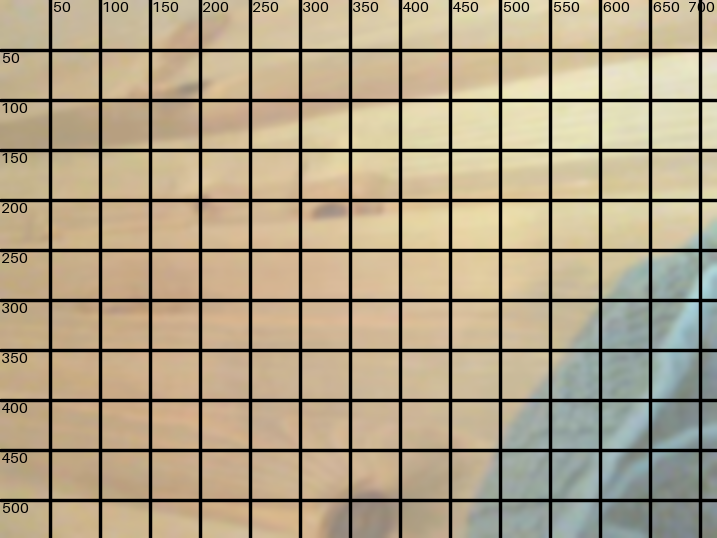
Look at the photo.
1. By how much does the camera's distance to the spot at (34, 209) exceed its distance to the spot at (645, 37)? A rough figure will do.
0.14 metres
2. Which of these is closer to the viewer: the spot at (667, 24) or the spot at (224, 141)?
the spot at (667, 24)
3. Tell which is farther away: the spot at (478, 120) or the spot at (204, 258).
the spot at (204, 258)
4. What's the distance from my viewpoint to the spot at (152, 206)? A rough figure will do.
0.37 metres
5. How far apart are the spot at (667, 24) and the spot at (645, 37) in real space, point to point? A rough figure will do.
0.01 metres
